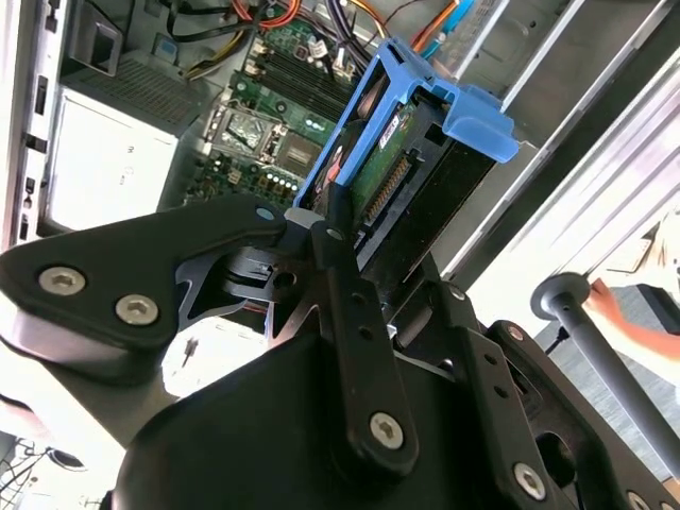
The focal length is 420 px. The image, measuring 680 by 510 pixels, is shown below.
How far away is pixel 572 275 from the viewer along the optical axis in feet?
1.85

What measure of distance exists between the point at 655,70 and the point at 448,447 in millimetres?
298

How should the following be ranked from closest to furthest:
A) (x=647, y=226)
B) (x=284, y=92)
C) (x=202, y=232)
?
(x=202, y=232) < (x=284, y=92) < (x=647, y=226)

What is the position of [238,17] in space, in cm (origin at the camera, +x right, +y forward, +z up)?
(-8.9, 36.9, 20.8)

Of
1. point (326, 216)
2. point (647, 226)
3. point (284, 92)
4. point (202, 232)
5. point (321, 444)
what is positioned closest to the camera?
point (321, 444)

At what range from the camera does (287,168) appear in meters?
0.46

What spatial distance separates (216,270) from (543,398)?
0.09 meters

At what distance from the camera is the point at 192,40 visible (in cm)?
36.6

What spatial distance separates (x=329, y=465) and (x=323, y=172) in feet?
0.46

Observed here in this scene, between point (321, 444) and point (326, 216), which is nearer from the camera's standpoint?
point (321, 444)

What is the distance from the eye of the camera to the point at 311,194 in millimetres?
188

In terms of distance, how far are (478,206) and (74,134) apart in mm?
329

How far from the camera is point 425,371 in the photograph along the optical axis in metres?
0.09

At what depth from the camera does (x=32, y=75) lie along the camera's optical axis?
264mm

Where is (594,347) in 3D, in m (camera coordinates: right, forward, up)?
(0.315, 0.514, -0.118)

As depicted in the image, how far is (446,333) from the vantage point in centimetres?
10.6

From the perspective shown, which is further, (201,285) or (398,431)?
(201,285)

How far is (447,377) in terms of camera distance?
0.09 metres

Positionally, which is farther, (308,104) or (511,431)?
(308,104)

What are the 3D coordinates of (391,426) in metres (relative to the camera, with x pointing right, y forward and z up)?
(0.008, 0.066, -0.027)

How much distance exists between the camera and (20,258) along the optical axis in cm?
6.6

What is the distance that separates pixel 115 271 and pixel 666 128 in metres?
0.57

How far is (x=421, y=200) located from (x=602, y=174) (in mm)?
466
